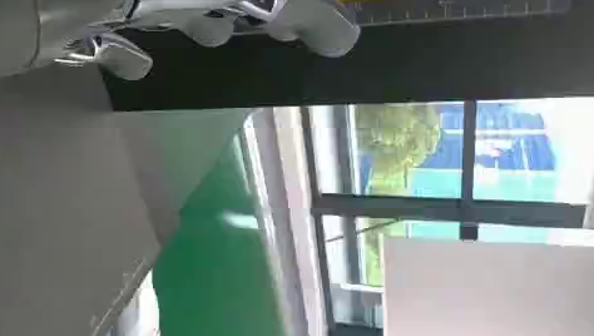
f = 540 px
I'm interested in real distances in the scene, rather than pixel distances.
A straight line from the point at 519,30 to the point at 486,9 would be 1.9 cm long.
Comparing how far the point at 72,74 and the point at 486,9 are from the camera, the farther is the point at 72,74.
Seen from the camera, the point at 519,30 lies at a depth of 27.6 cm.
Along the camera's viewing axis, the point at 587,35 is 26.9 cm out.
By my estimate, the point at 384,14 is 29.0 cm from the camera.
